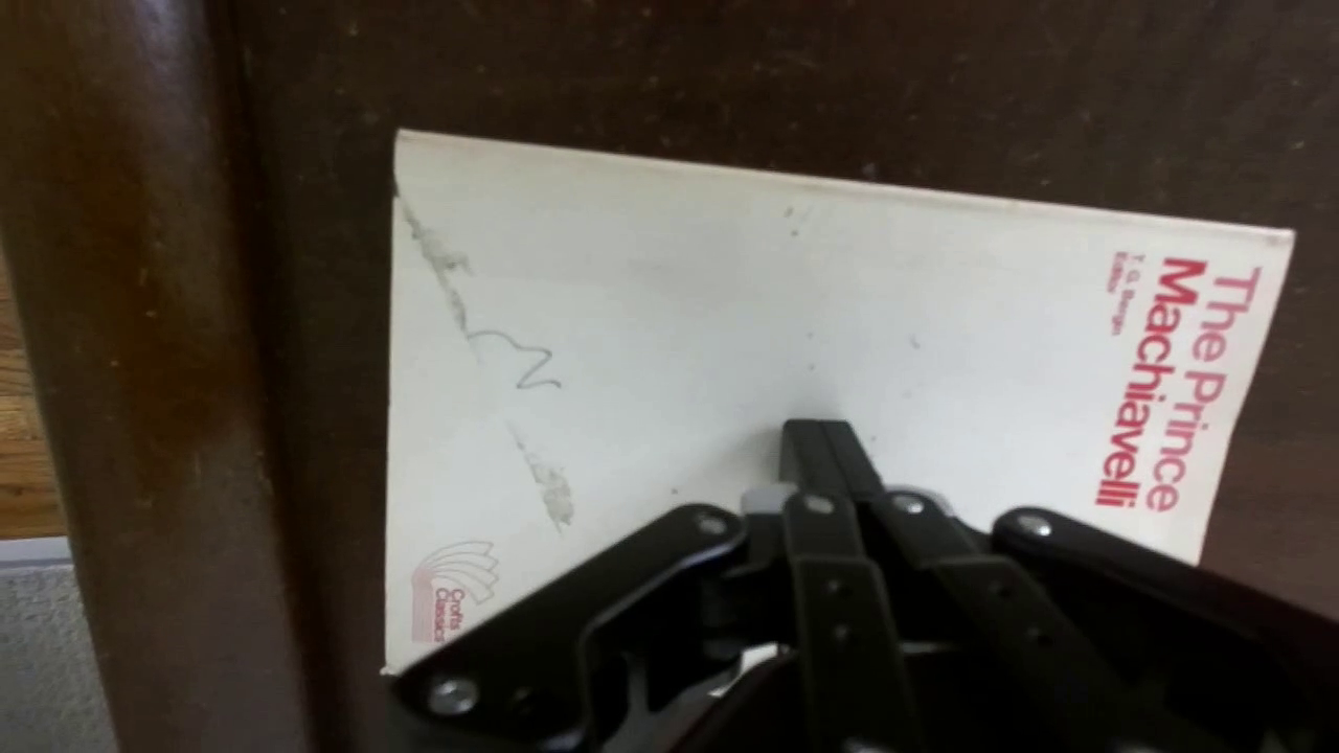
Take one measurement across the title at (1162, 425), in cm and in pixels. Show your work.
Physical size ≈ 5.3 cm
Edges: (1138, 503), (1206, 285)
Size in pixels = √((1206 − 1138)² + (503 − 285)²) = 228 px
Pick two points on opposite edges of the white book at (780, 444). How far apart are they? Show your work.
Physical size ≈ 19.5 cm
Edges: (390, 400), (1214, 493)
Size in pixels = √((1214 − 390)² + (493 − 400)²) = 829 px
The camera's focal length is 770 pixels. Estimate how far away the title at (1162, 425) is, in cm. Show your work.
Depth = focal length × physical size / size in pixels = 770 × 5.3 / 228 = 17.9 cm
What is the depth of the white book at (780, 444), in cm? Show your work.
Depth = focal length × physical size / size in pixels = 770 × 19.5 / 829 = 18.1 cm
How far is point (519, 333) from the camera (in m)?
0.17
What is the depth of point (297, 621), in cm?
17.8
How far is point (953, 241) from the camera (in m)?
0.17
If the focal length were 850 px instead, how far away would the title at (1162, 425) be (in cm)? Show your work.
Depth = focal length × physical size / size in pixels = 850 × 5.3 / 228 = 19.8 cm
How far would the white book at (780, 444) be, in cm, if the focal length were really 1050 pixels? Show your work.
Depth = focal length × physical size / size in pixels = 1050 × 19.5 / 829 = 24.7 cm
